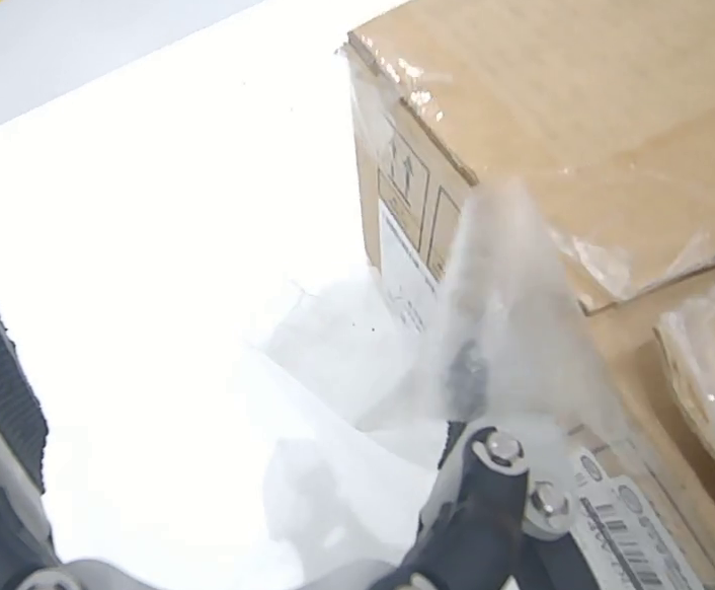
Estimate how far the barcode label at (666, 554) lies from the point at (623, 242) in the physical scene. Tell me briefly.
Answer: Roughly 0.073m.
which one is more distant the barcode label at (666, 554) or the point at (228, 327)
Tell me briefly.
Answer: The point at (228, 327) is the farther one.
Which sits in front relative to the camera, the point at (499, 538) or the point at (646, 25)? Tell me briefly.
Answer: Should be the point at (499, 538).
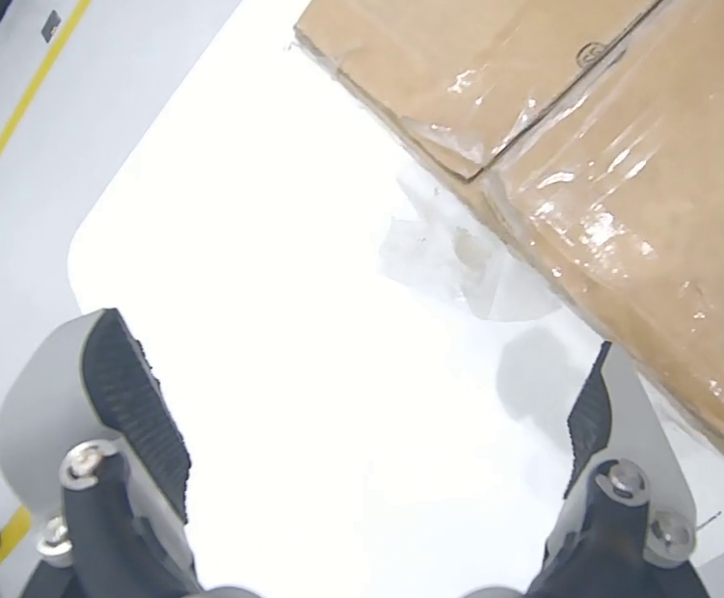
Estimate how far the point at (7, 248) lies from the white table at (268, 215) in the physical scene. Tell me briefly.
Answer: Roughly 1.977m.
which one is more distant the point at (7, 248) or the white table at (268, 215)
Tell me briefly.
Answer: The point at (7, 248) is the farther one.
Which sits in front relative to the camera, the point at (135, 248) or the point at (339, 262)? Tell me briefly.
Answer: Should be the point at (339, 262).
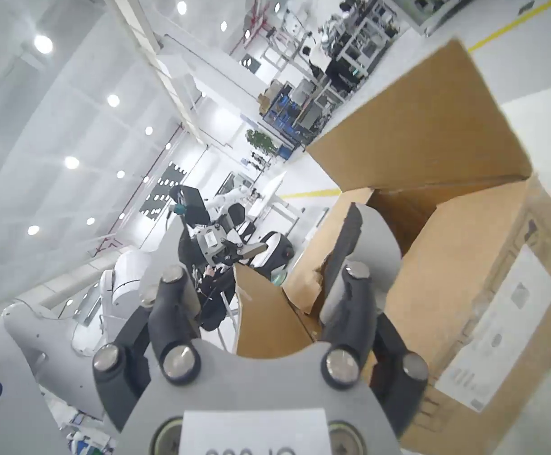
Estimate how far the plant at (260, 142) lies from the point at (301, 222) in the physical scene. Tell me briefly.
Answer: Roughly 4.811m.
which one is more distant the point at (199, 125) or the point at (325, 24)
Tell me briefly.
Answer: The point at (199, 125) is the farther one.
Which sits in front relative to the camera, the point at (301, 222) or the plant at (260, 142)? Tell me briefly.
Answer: Should be the point at (301, 222).
